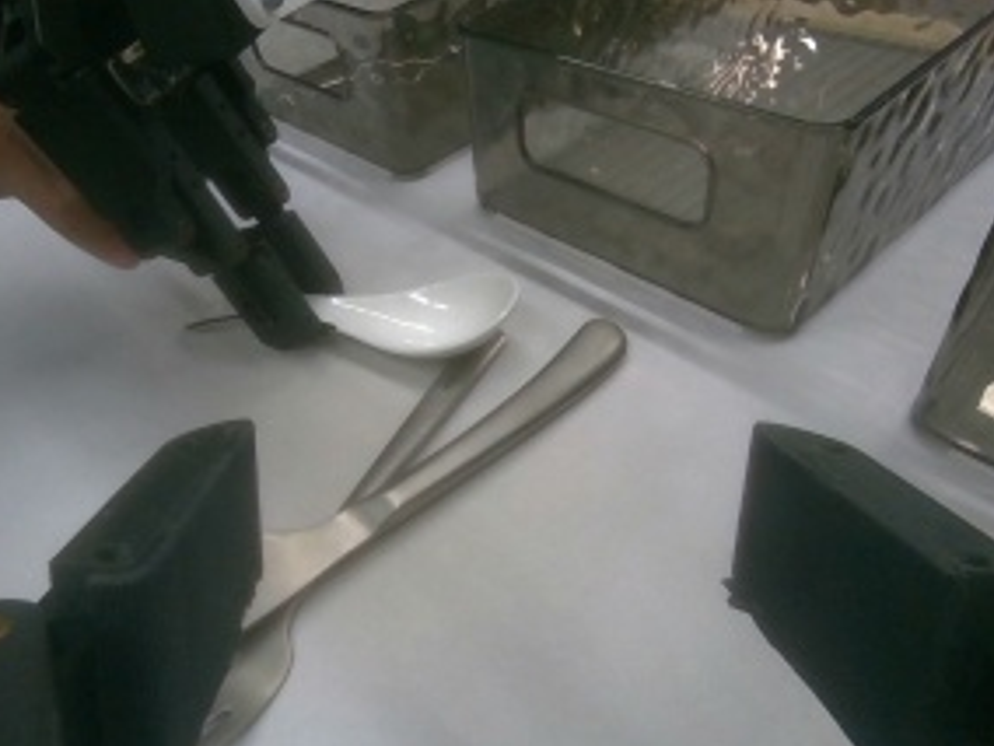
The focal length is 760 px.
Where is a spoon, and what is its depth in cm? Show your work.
Position in the image: (428, 320)
Edges: (338, 331), (508, 309)
Span in the image = √((508 − 338)² + (331 − 309)²) = 171 px
Physical span ≈ 6.2 cm
Depth = focal length × physical span / span in the image = 760 × 6.2 / 171 = 27.6 cm
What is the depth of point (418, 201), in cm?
35.0
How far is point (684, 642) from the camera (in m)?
0.19
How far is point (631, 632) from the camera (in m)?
0.19
